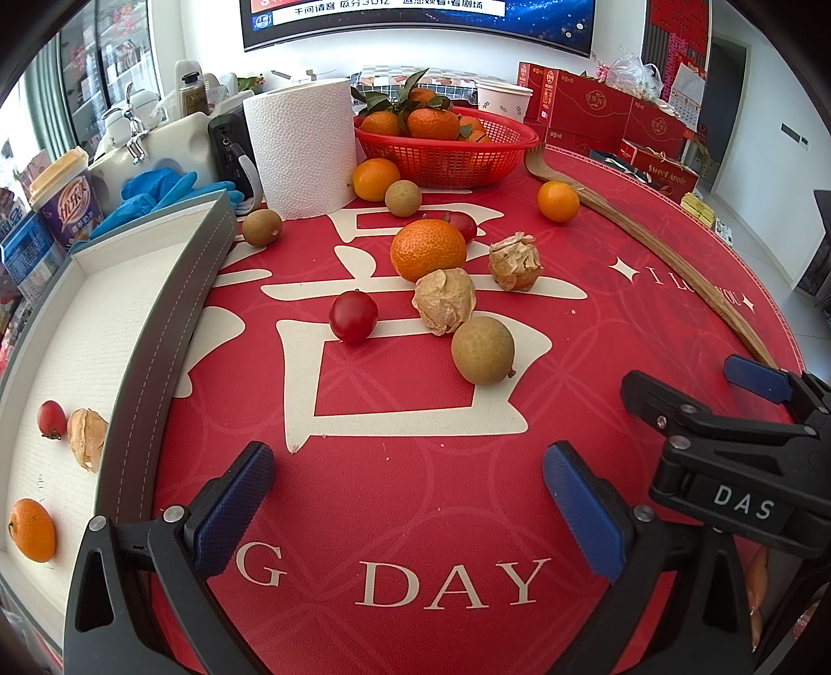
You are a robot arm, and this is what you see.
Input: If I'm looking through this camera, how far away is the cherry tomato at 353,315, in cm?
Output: 13.2 cm
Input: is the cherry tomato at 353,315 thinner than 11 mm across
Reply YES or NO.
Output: NO
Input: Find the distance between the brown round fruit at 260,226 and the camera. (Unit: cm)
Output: 17.6 cm
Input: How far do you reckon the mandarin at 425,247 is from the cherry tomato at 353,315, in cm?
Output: 4.5 cm
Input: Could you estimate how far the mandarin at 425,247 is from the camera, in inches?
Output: 5.5 in
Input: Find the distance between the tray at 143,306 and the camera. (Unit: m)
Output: 0.159 m
